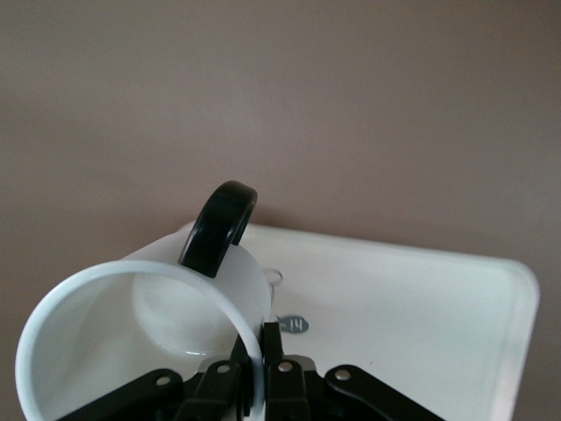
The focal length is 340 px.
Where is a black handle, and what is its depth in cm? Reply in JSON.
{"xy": [219, 227], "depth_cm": 12.7}
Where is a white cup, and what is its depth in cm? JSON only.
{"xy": [137, 315], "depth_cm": 18.7}
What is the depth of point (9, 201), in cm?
25.7
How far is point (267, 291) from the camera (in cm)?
19.0
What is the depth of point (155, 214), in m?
0.267
